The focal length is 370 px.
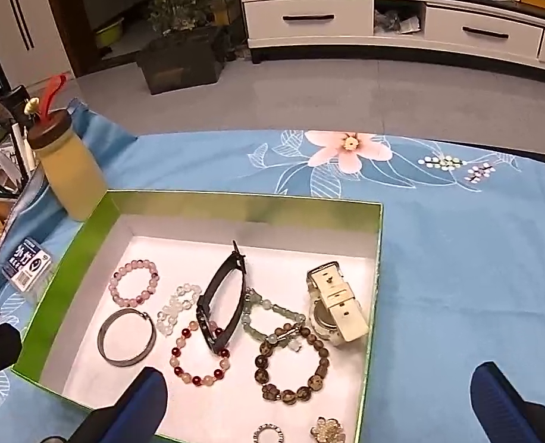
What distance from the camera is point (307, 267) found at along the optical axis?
33.8 centimetres

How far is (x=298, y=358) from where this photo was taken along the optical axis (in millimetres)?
278

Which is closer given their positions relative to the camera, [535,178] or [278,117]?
[535,178]

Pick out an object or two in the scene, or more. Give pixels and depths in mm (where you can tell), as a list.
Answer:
- gold flower brooch (327, 433): 222 mm
- green-rimmed box (52, 296): 284 mm
- white watch (336, 305): 243 mm
- yellow bottle (68, 174): 404 mm
- small ring (271, 437)
- black watch (223, 308): 322 mm

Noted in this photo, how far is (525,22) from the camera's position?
4.073ft

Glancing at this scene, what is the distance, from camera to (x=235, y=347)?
0.965 ft

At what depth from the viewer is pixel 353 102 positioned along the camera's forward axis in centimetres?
140.8

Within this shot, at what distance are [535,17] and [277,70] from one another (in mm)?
1296

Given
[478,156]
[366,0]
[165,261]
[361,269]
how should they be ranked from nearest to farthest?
1. [361,269]
2. [165,261]
3. [478,156]
4. [366,0]

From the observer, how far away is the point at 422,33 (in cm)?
147.6

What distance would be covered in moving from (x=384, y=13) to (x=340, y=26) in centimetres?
22.9

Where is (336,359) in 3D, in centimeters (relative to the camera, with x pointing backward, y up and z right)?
(-27.2, -10.9, 4.9)

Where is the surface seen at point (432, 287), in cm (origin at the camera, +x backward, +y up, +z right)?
(-30.5, -5.8, 14.4)

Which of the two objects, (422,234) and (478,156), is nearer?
(422,234)

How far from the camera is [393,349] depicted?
271 millimetres

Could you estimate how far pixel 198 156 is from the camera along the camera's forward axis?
48.9 cm

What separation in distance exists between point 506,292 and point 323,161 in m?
0.262

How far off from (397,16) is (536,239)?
1.583 metres
